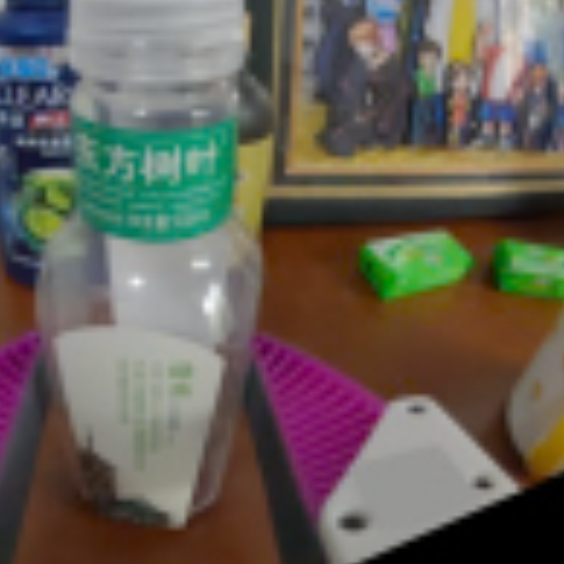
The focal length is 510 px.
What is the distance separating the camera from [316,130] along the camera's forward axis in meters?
0.375

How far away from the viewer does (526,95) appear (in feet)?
1.338

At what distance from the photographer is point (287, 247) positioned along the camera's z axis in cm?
38.1

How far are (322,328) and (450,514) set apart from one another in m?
0.240

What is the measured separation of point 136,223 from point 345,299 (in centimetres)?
25.1

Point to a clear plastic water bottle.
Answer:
(159, 223)

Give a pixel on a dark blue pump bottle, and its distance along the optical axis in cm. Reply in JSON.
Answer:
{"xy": [31, 49], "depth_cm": 20.2}

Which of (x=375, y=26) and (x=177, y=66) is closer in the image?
(x=177, y=66)

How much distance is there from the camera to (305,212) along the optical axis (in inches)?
15.30

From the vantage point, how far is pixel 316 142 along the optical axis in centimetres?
38.0

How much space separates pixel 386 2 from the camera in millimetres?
339

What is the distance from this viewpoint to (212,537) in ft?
0.660

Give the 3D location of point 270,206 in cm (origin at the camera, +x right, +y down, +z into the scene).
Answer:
(-0.8, -5.6, 37.8)

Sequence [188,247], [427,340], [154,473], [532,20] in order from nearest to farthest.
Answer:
[188,247] < [154,473] < [427,340] < [532,20]

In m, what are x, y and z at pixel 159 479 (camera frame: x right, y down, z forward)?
(-0.033, 0.063, 0.146)

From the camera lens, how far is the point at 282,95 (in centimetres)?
34.6

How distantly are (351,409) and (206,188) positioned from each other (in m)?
0.062

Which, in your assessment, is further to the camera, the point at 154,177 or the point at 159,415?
the point at 159,415

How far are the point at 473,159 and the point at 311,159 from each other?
0.515ft
